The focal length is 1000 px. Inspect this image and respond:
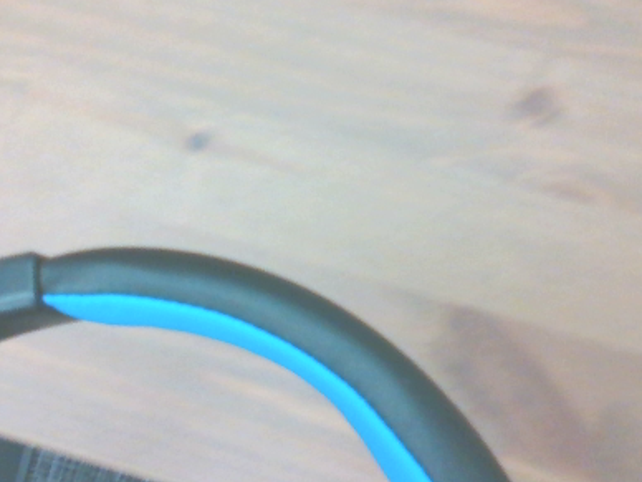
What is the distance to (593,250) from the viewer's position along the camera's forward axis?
1.018 ft

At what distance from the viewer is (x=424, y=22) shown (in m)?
0.319

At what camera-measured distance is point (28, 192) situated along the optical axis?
0.322 meters

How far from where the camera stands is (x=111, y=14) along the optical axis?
324mm

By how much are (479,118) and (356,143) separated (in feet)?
0.128

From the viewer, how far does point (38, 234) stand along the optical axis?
32.1 centimetres

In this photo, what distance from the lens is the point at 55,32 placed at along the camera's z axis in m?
0.325

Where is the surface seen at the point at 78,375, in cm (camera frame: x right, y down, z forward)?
(-7.7, 4.2, 31.7)

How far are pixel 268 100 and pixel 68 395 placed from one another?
113 mm

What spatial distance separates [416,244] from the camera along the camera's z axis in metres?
0.313

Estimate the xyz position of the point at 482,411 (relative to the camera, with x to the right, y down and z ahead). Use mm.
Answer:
(49, 52, 308)

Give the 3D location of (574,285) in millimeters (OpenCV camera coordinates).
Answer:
(78, 14, 310)

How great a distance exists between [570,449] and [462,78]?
0.389 feet

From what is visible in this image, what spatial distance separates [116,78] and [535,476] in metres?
0.180

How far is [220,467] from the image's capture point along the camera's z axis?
12.31 inches

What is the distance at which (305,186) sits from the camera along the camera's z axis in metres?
0.317

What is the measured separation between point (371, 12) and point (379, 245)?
0.245ft

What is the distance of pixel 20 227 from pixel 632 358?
0.195 metres
